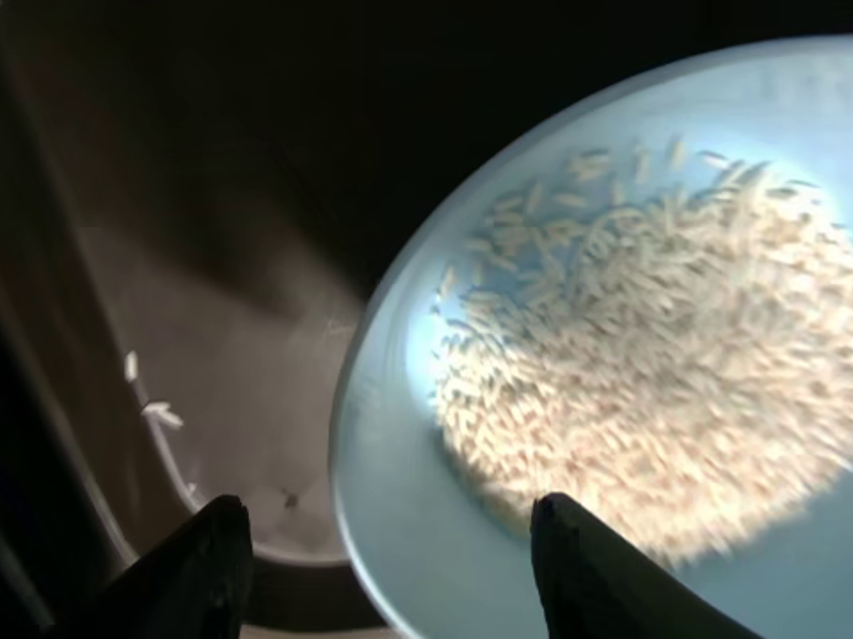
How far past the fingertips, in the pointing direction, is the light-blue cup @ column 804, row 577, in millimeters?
Looking down the gripper's axis, the fingertips are behind the light-blue cup @ column 804, row 577 by 11mm.
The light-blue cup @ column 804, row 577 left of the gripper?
no
